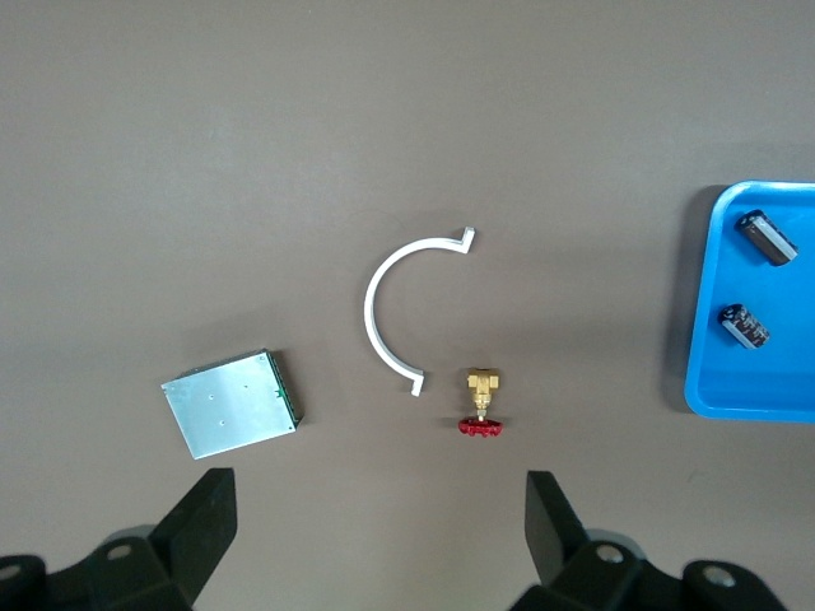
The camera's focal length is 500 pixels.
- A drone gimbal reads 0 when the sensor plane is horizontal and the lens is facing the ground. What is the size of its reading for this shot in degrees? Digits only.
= 11
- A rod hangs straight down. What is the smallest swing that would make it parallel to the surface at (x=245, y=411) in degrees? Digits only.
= 89
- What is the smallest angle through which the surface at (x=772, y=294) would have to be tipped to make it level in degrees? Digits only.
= 1
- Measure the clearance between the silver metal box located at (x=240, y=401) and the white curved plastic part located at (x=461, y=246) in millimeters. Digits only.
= 111
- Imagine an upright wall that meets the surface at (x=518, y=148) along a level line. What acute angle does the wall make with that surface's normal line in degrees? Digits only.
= 0
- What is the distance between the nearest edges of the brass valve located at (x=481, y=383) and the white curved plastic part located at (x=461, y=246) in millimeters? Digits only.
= 52
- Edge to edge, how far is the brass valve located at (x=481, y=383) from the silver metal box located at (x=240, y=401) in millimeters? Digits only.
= 199
